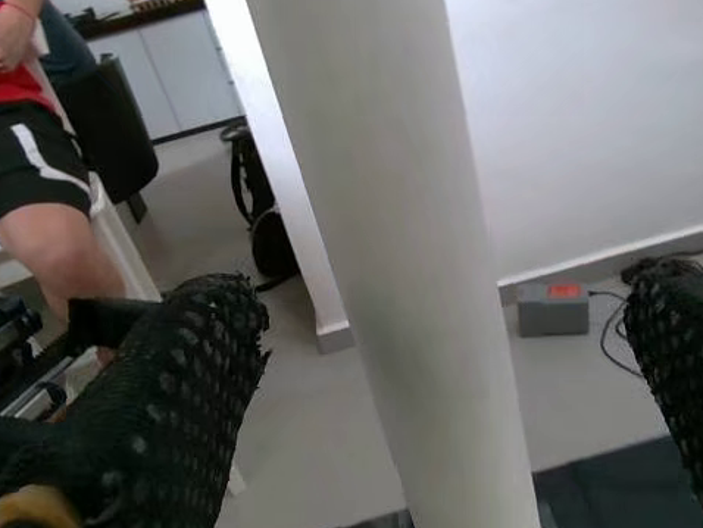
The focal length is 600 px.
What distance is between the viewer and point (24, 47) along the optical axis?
1.049 m

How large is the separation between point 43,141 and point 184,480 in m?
1.121

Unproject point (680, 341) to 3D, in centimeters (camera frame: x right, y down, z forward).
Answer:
(4.6, 1.1, 7.9)

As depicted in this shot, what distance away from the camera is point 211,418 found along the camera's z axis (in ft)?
0.259

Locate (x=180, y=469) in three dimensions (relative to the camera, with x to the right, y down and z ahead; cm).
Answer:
(-2.0, 2.4, 7.0)

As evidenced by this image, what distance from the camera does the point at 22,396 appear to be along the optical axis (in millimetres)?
246

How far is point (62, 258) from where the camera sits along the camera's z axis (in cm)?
94.1

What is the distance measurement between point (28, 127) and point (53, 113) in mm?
80

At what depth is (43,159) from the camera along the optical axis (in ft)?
3.343

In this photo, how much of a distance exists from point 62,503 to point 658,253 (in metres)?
1.470

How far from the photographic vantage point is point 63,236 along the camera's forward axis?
0.949 metres

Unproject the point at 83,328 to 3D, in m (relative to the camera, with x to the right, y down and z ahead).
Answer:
(-0.122, 0.029, 0.282)

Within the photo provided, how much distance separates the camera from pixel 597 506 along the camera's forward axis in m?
0.259

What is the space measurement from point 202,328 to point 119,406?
0.019 meters

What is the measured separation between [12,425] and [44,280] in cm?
79.7

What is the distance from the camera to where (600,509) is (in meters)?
0.258

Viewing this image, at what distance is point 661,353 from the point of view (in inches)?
3.28
